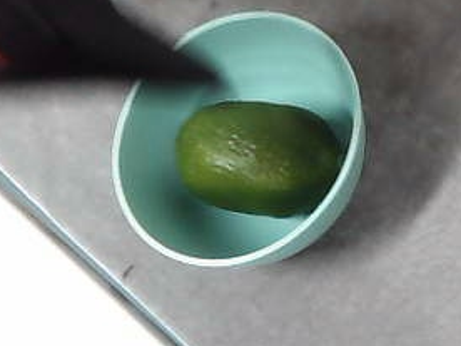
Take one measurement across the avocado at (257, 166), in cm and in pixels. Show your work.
Real span ≈ 5.2 cm
Edges: (252, 215), (265, 102)
Span in pixels = √((265 − 252)² + (215 − 102)²) = 114 px
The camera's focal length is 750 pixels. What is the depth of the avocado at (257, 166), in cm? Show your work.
Depth = focal length × real span / span in pixels = 750 × 5.2 / 114 = 34.2 cm
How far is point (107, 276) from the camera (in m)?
0.409
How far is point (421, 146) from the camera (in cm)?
35.4
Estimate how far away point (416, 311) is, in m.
0.332
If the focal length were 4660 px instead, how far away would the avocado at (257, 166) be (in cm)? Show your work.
Depth = focal length × real span / span in pixels = 4660 × 5.2 / 114 = 212.6 cm
